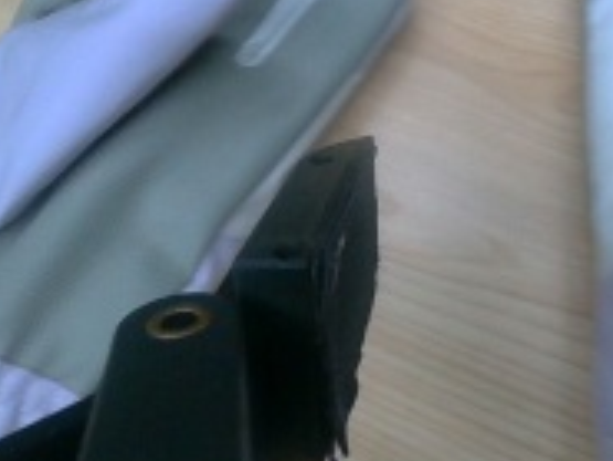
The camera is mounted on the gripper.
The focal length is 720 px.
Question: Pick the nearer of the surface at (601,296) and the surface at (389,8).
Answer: The surface at (601,296)

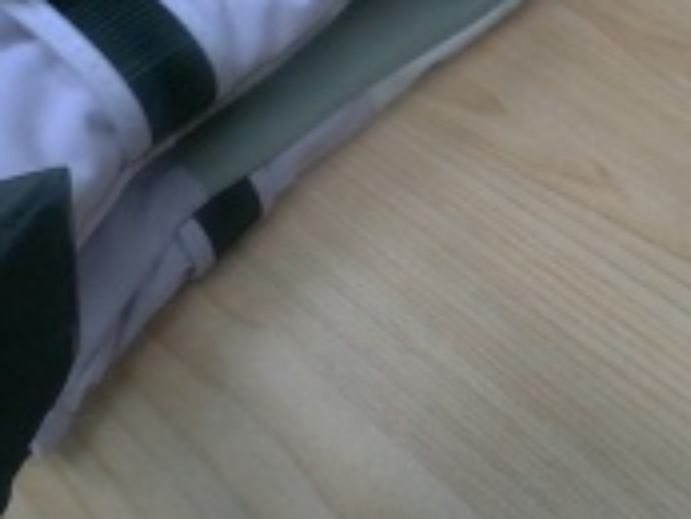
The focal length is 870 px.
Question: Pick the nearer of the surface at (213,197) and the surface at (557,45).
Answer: The surface at (213,197)

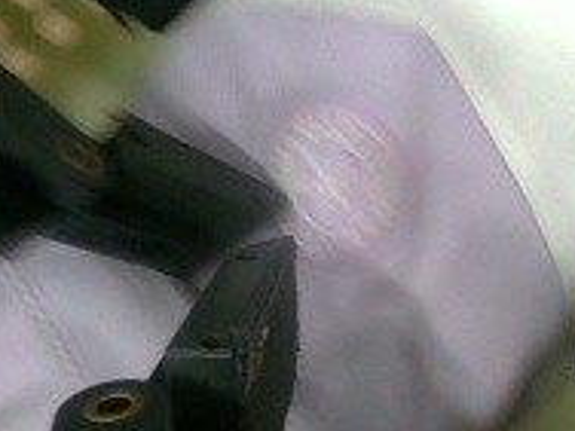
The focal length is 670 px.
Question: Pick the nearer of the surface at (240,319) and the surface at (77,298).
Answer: The surface at (240,319)

